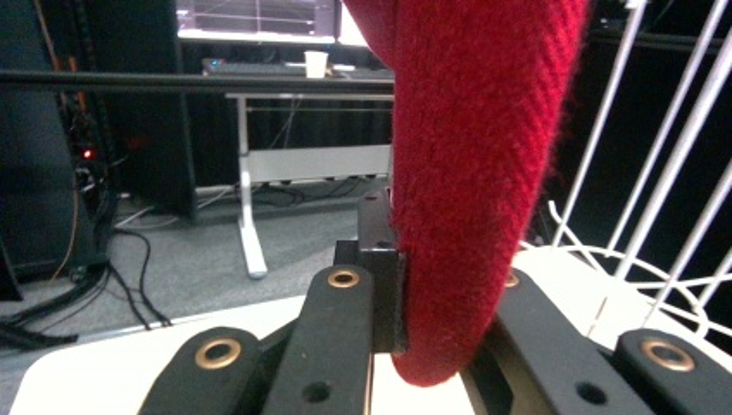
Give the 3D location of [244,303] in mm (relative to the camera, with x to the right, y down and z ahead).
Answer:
(-436, 341, 1337)

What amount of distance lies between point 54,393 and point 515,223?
18.96 inches

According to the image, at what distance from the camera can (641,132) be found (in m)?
1.33

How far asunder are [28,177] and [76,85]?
546 millimetres

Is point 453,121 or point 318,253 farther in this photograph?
point 318,253

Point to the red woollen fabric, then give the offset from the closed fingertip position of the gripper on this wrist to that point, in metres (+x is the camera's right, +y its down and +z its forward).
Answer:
(470,173), offset (0.006, -0.007, -0.055)

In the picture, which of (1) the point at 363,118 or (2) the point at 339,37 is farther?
(1) the point at 363,118

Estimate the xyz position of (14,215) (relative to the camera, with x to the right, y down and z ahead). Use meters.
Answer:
(-1.121, 0.023, 1.186)

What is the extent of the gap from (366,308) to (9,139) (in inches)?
58.26

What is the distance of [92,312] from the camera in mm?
1242

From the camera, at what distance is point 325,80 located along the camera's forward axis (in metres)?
1.03

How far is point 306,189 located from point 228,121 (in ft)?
1.88

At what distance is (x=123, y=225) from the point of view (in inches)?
67.04

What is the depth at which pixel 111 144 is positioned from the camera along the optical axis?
1.64m

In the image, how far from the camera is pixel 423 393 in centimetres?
40.4

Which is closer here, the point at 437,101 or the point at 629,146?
the point at 437,101

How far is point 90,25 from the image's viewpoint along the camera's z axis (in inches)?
57.62

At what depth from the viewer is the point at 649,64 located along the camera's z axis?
1247 millimetres
